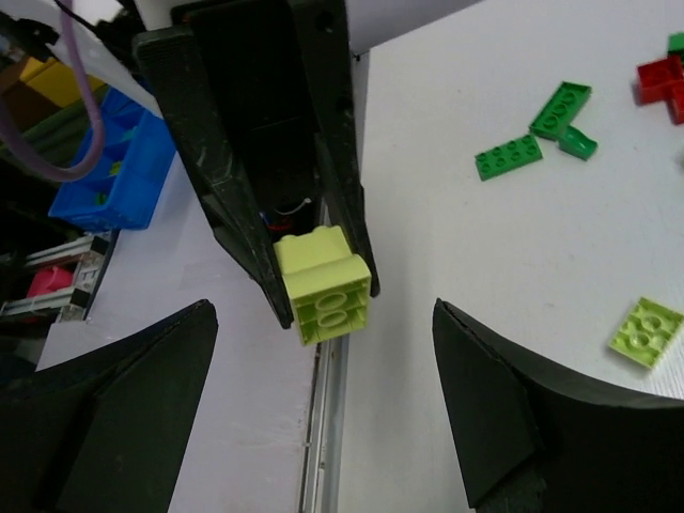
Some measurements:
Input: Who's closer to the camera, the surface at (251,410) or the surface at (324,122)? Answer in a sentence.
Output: The surface at (324,122) is nearer the lens.
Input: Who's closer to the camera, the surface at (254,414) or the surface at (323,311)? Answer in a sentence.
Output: The surface at (323,311) is nearer the lens.
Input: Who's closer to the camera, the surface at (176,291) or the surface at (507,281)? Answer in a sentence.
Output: The surface at (507,281) is nearer the lens.
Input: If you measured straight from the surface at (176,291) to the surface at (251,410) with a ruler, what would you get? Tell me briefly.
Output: Approximately 10.2 inches.
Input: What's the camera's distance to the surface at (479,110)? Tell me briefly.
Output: Looks like 19.8 inches.
